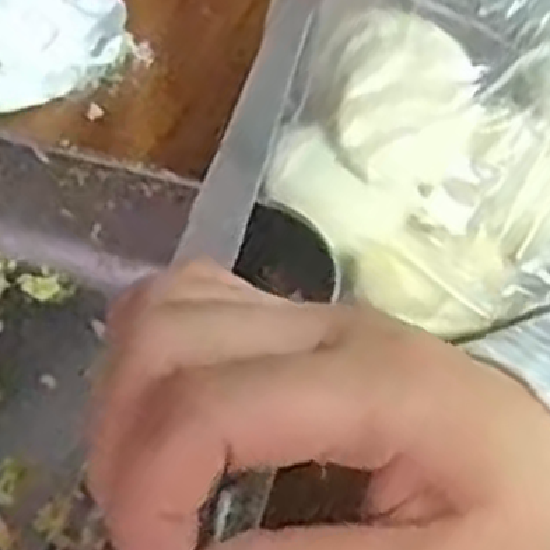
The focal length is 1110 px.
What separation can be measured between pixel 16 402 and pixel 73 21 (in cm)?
15.3

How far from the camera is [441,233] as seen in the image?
0.353 m

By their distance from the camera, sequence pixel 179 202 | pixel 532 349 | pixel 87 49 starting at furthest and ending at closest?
pixel 87 49 > pixel 179 202 > pixel 532 349

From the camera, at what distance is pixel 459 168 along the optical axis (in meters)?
0.354

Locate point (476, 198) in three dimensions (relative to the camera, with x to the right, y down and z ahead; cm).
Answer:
(6.5, -2.5, 35.6)

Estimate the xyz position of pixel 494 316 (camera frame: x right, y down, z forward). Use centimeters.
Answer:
(6.9, 1.3, 34.9)

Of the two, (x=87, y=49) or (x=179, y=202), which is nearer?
(x=179, y=202)

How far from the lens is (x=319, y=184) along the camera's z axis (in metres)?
0.356

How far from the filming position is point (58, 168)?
1.177 ft

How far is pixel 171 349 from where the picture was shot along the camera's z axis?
226 millimetres

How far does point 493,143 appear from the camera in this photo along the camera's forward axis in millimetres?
358

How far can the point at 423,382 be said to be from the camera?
22.5cm

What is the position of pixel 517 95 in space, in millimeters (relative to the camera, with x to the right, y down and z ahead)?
(79, -58, 363)

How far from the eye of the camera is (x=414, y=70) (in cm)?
36.3

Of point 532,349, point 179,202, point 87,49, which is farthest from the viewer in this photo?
point 87,49

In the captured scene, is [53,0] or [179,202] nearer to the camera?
[179,202]

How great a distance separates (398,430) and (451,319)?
13.1 cm

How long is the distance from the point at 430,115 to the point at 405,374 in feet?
0.494

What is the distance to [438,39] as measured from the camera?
375mm

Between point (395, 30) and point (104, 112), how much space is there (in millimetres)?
116

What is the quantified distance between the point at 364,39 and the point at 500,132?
0.179 feet

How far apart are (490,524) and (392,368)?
4.5cm
